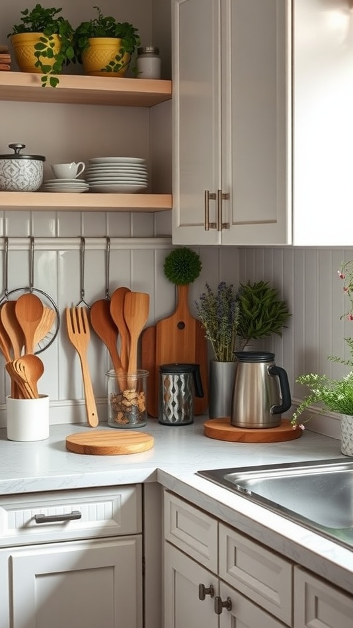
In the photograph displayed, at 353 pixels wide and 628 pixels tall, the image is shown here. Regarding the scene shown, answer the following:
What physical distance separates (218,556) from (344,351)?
2.58 feet

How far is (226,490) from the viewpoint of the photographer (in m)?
2.18

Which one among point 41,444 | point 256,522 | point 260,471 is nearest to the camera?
point 256,522

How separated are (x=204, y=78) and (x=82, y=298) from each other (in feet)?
2.81

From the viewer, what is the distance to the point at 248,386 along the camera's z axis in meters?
2.75

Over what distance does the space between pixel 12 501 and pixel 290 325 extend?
108 centimetres

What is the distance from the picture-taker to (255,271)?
319cm

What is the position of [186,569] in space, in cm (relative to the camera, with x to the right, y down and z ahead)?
(2, 64, 233)

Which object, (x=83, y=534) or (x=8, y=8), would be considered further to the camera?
(x=8, y=8)

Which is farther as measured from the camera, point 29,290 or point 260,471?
point 29,290

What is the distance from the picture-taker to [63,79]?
281cm

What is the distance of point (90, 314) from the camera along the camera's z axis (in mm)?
3117

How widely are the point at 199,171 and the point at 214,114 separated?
185mm

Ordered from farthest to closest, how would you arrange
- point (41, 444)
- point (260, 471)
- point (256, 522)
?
1. point (41, 444)
2. point (260, 471)
3. point (256, 522)

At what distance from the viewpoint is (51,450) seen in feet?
8.76

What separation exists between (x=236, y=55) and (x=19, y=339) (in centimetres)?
113

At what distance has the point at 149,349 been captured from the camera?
317 cm

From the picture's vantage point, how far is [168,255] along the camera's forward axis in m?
3.20

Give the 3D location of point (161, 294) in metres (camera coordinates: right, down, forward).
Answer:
(-0.05, -0.07, 3.22)

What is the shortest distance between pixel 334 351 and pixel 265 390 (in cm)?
24

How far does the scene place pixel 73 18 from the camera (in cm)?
312

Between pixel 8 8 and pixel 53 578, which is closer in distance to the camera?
pixel 53 578

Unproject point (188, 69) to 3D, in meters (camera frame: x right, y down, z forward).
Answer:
(0.04, -0.75, 2.82)
